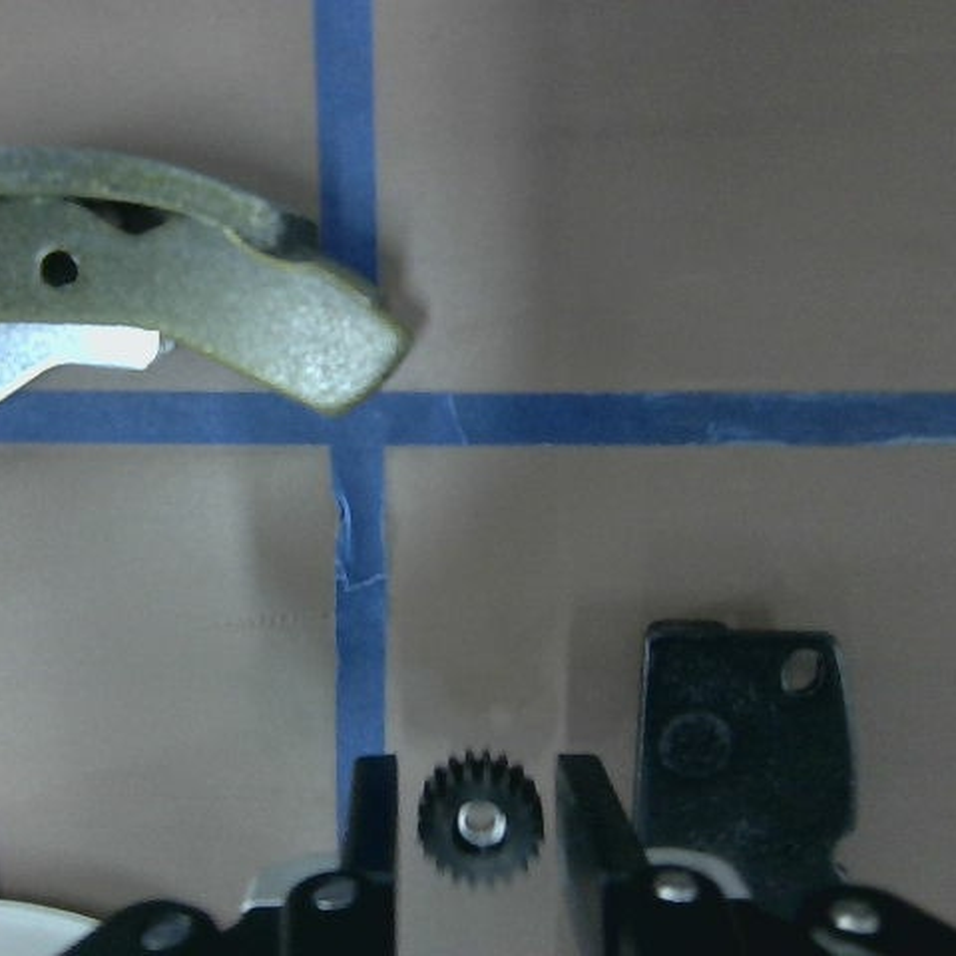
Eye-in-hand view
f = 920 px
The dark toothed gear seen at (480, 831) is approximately 2.1 cm in width.
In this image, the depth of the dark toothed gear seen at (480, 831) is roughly 15.9 cm.
